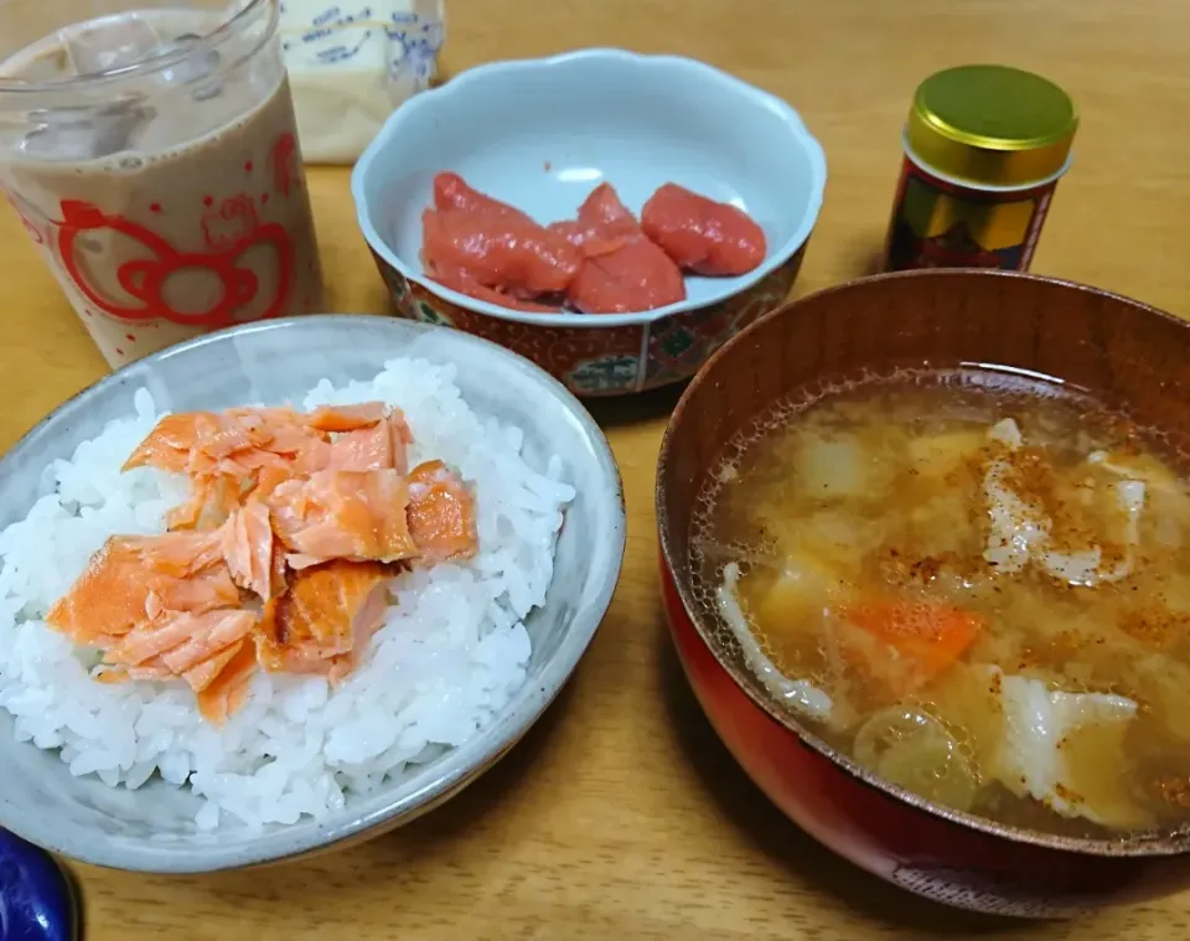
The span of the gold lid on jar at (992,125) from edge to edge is 0.039 meters.
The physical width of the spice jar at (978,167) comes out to 0.038 meters.
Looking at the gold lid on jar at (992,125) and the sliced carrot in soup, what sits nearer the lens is the sliced carrot in soup.
